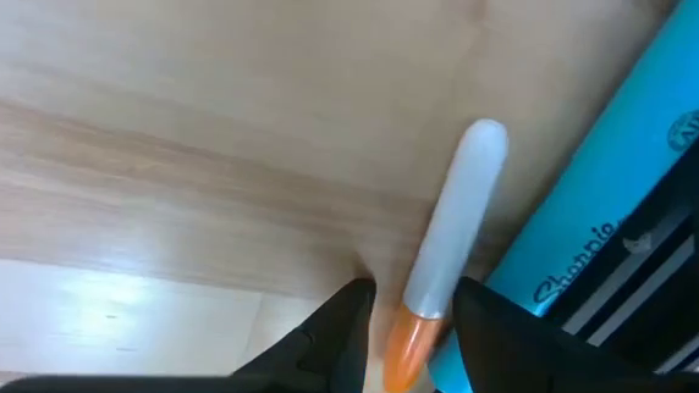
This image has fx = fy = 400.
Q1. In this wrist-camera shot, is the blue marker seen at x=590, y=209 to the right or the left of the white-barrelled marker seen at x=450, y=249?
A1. right

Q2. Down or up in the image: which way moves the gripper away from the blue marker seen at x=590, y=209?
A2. down

